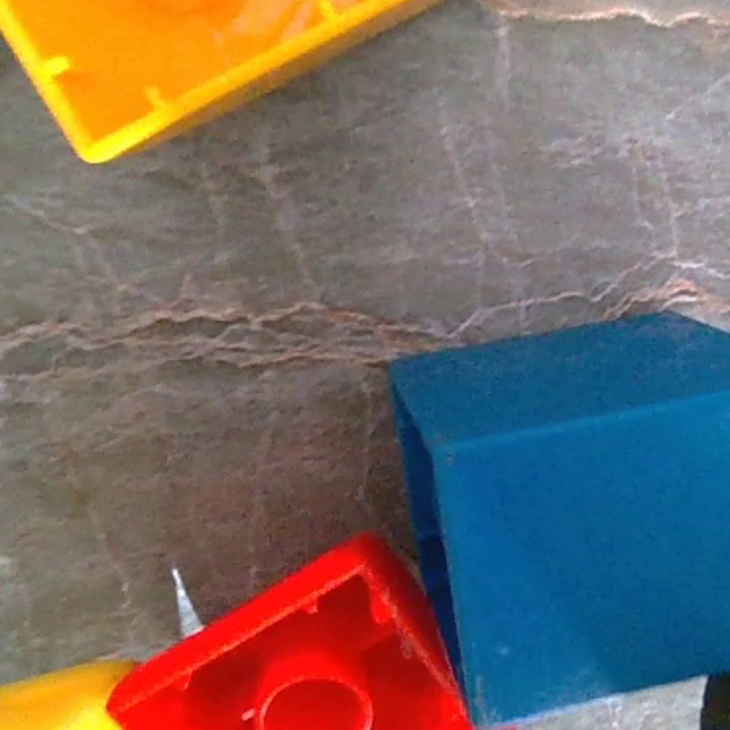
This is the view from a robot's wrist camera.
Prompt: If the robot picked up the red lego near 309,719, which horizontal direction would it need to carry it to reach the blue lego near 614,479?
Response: right

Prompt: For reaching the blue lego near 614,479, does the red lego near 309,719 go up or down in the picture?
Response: up

